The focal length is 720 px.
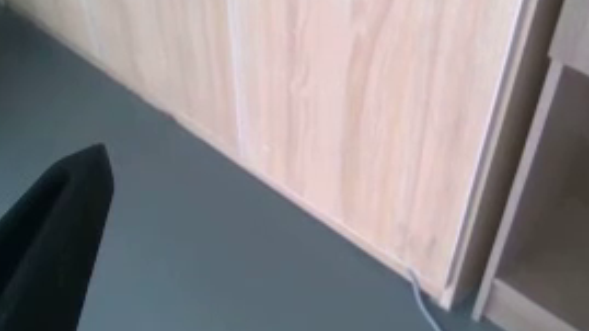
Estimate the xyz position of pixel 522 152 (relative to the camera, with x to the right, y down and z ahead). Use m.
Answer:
(0.294, -0.017, 0.915)

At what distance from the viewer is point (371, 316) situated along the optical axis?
112.6 cm

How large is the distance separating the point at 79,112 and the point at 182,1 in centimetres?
39.4

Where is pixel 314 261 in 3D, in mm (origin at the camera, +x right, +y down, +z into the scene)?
(37, 158, 1186)

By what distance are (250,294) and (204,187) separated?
0.754 ft

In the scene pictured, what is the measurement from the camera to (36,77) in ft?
4.720

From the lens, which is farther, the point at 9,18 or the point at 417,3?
the point at 9,18

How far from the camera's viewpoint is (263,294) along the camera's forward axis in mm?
1146

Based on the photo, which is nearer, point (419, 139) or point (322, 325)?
point (419, 139)

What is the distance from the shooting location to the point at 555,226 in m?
1.102

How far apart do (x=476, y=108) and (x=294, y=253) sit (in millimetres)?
460

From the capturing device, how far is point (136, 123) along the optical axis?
53.85 inches

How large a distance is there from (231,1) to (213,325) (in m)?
0.485

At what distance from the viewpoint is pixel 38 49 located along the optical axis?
1489 mm

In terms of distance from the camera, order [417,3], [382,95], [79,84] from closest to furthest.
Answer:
[417,3] < [382,95] < [79,84]

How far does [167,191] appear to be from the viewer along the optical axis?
4.168 ft

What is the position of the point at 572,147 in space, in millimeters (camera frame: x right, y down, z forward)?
(389, -24, 989)

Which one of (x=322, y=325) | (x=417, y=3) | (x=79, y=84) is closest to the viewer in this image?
(x=417, y=3)

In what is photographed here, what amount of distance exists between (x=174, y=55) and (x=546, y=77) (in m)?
0.635

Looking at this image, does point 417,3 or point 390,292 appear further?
point 390,292

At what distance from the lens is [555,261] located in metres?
1.064

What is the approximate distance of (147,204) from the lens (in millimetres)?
1253

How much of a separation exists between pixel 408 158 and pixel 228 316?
383 mm
